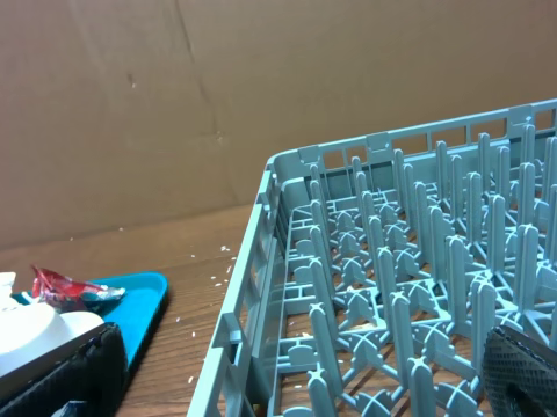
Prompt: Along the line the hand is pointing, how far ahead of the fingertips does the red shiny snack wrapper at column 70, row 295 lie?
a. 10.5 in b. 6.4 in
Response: a

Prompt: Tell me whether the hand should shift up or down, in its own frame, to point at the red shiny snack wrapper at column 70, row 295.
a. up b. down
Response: b

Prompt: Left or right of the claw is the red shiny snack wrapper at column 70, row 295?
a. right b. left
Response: b

